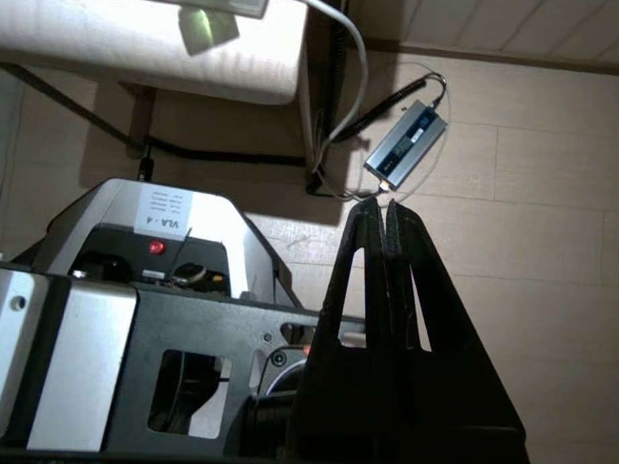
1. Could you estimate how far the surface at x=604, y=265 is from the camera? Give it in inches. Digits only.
40.0
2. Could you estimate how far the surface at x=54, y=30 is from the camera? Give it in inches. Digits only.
16.0
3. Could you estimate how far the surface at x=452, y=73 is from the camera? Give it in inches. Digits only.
43.9
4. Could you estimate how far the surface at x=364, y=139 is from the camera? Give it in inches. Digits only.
41.8
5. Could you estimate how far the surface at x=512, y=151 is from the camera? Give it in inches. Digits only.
42.7
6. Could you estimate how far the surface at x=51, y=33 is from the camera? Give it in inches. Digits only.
16.1
